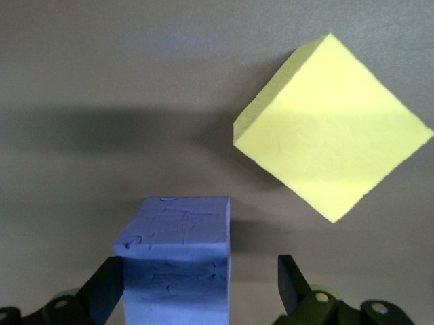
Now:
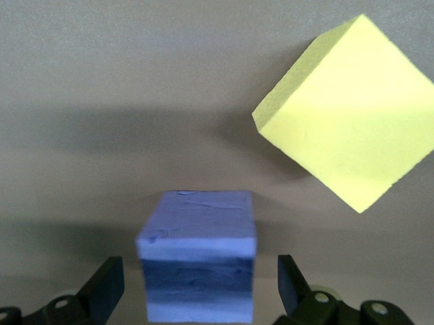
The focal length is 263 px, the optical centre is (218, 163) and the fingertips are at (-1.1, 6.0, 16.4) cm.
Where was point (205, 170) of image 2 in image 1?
[187, 177]
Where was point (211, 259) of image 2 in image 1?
[186, 264]
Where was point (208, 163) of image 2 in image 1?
[190, 170]
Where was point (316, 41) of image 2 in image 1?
[293, 55]
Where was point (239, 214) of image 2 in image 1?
[214, 219]
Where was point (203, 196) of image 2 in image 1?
[183, 202]
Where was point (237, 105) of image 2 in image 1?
[219, 114]
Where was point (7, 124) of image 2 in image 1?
out of view
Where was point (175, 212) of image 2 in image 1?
[153, 218]
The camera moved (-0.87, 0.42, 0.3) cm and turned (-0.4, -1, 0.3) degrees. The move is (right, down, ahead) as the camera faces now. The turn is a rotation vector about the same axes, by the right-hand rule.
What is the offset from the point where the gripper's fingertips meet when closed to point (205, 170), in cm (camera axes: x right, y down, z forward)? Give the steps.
Match in image 1: (187, 177)
Lens distortion: small, but the parallax is too slight for a reliable depth
Depth by eye ≈ 18.4 cm
Right of the camera = (x - centre x) · depth / focal length = (205 - 218) · 18.4 / 263 = -0.9 cm
Down from the camera = (y - centre y) · depth / focal length = (170 - 163) · 18.4 / 263 = 0.5 cm
Offset = (right, down, depth) - fingertips = (-0.9, 0.5, 18.4) - (-1.1, 6.0, 16.4) = (0.2, -5.5, 2.0) cm
Between the fingers? no
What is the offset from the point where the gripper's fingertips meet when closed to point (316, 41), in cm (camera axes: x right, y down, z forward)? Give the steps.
Match in image 1: (293, 55)
Lens distortion: small
With the camera's turn undone = (293, 55) rotated by (0.4, 1, -0.3) degrees = (298, 52)
Parallax in x = 298 - 316 = -18 px
Pixels from centre = 298 - 218 = 80 px
Depth = (focal length · move right - pixels from centre · move ahead) / parallax = (263 · (-0.87) - 80 · 0.3) / (-18) = (-228.81 - 24) / (-18) = -252.81 / (-18) = 14.0 cm
Right of the camera = (x - centre x) · depth / focal length = (316 - 218) · 14.0 / 263 = 5.2 cm
Down from the camera = (y - centre y) · depth / focal length = (41 - 163) · 14.0 / 263 = -6.5 cm
Offset = (right, down, depth) - fingertips = (5.2, -6.5, 14.0) - (-1.1, 6.0, 16.4) = (6.3, -12.5, -2.4) cm
Between the fingers? no
